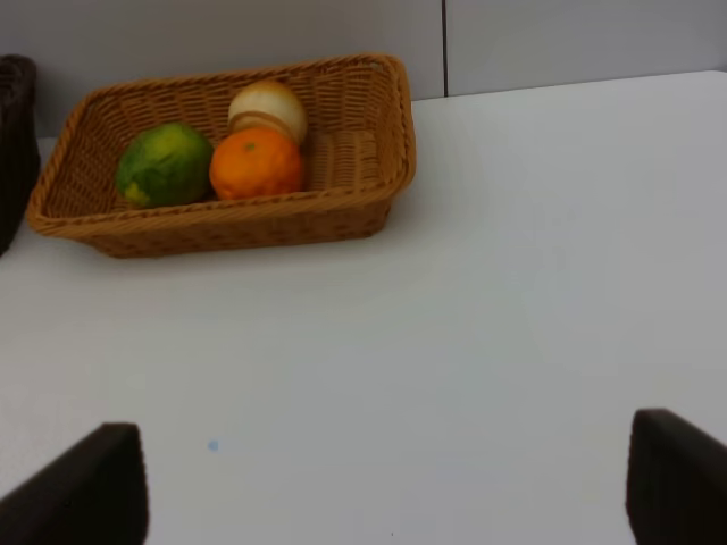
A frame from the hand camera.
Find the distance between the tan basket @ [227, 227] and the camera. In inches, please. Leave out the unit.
20.4
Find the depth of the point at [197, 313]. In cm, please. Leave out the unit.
51.2
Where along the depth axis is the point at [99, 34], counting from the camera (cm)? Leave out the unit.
62.7
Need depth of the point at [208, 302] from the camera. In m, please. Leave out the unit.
0.519
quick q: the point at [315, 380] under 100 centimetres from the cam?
Yes.
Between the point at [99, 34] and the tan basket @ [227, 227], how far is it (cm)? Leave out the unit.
25.3
